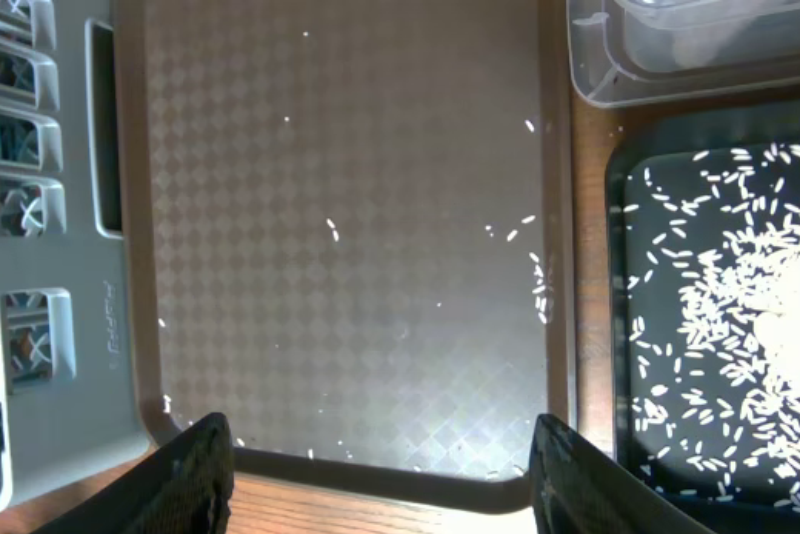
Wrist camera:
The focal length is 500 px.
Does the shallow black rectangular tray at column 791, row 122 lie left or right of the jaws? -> Relative to the end effector, the shallow black rectangular tray at column 791, row 122 falls on the right.
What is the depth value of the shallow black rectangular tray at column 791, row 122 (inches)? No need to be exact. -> The distance from the camera to the shallow black rectangular tray at column 791, row 122 is 8 inches.
